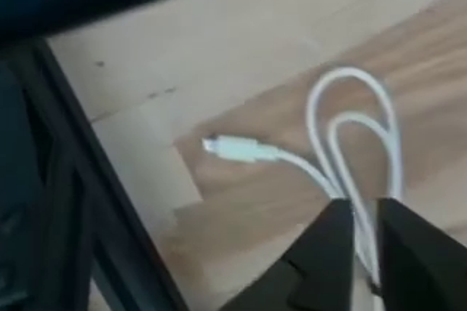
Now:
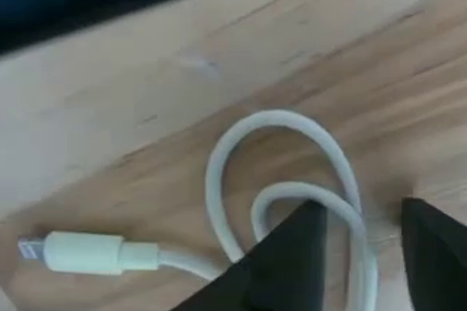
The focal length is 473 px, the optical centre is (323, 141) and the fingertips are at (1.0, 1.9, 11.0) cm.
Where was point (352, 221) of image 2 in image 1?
[386, 139]
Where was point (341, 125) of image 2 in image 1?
[386, 77]
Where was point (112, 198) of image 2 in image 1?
[255, 116]
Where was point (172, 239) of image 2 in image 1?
[286, 143]
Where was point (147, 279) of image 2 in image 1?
[270, 168]
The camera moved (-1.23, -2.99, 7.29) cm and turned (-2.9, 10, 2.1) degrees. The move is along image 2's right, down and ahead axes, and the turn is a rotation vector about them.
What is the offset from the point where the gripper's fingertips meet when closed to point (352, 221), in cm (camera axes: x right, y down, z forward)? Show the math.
Same point in image 1: (386, 139)
Lens distortion: small
Corrected for the turn = (386, 139) rotated by (2.9, -10, -2.1) degrees = (303, 114)
Shift in y = 114 - 221 = -107 px
Pixels from centre = 114 - 141 = -27 px
Depth = (focal length · move down - pixels from centre · move ahead) / shift = (473 · (-2.99) - (-27) · 7.29) / (-107) = (-1414.27 - (-196.83)) / (-107) = -1217.44 / (-107) = 11.4 cm
Right of the camera = (x - centre x) · depth / focal length = (352 - 323) · 11.4 / 473 = 0.7 cm
Down from the camera = (y - centre y) · depth / focal length = (221 - 141) · 11.4 / 473 = 1.9 cm
From the fingertips = (right, down, depth) - fingertips = (0.7, 1.9, 11.4) - (1.0, 1.9, 11.0) = (-0.3, 0.0, 0.4) cm
Between the fingers? yes
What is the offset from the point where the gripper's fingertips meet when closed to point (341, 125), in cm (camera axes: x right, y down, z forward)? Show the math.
Same point in image 1: (386, 77)
Lens distortion: small
Corrected for the turn = (386, 77) rotated by (2.9, -10, -2.1) degrees = (300, 52)
Shift in y = 52 - 125 = -73 px
Pixels from centre = 52 - 141 = -89 px
Depth = (focal length · move down - pixels from centre · move ahead) / shift = (473 · (-2.99) - (-89) · 7.29) / (-73) = (-1414.27 - (-648.81)) / (-73) = -765.46 / (-73) = 10.5 cm
Right of the camera = (x - centre x) · depth / focal length = (341 - 323) · 10.5 / 473 = 0.4 cm
Down from the camera = (y - centre y) · depth / focal length = (125 - 141) · 10.5 / 473 = -0.4 cm
From the fingertips = (right, down, depth) - fingertips = (0.4, -0.4, 10.5) - (1.0, 1.9, 11.0) = (-0.6, -2.3, -0.5) cm
Between the fingers? no
